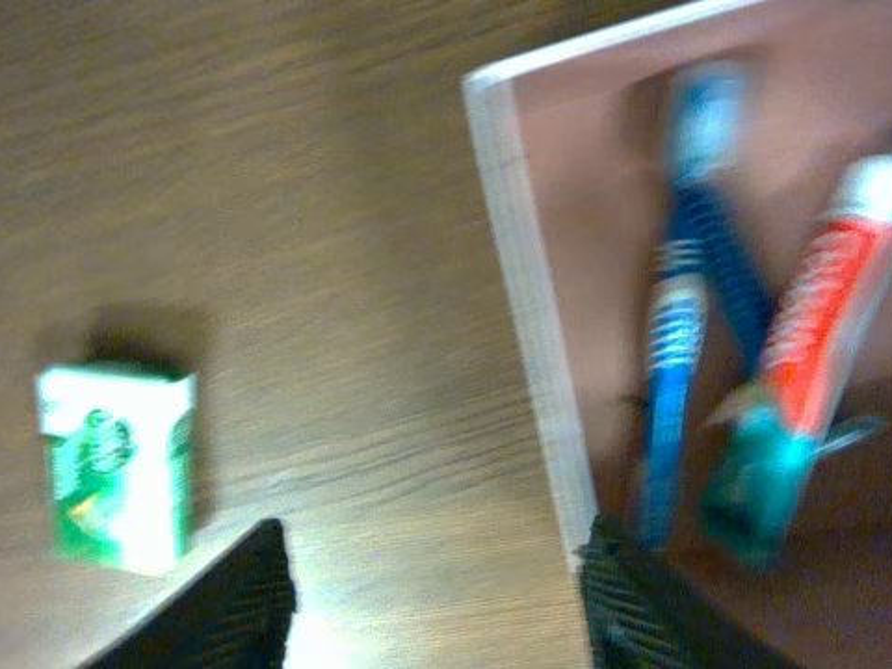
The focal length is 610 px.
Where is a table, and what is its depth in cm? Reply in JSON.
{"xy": [218, 186], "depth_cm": 24.8}
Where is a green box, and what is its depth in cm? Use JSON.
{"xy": [119, 463], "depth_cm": 24.5}
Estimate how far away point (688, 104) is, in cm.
21.1
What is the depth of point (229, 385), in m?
0.266
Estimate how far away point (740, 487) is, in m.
0.212
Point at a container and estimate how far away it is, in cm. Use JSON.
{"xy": [524, 372], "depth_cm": 24.7}
